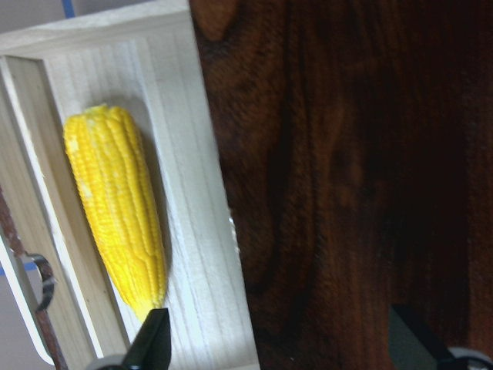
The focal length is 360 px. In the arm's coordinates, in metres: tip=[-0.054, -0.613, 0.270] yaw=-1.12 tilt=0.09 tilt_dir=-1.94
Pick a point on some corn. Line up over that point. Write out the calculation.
Corn: pixel (102, 136)
Where the gripper would land: (262, 260)
Gap right in the picture ≈ -0.104 m
Gap up in the picture ≈ 0.077 m
Picture right, in the arm's axes = (cos(yaw), sin(yaw)) = (cos(-1.12), sin(-1.12)) = (0.436, -0.900)
Picture up, in the arm's axes = (-sin(yaw), cos(yaw)) = (0.900, 0.436)
Move = gap right × picture right + gap up × picture up = -0.104 × (0.436, -0.900) + 0.077 × (0.900, 0.436) = (0.024, 0.127) m
New position = tip + move = (-0.054, -0.613) + (0.024, 0.127) = (-0.030, -0.486) m
Distance to move = √(0.024² + 0.127²) = 0.129 m
Lined up before moving (within 0.02 m)? 0.129 ≥ 0.02, so no
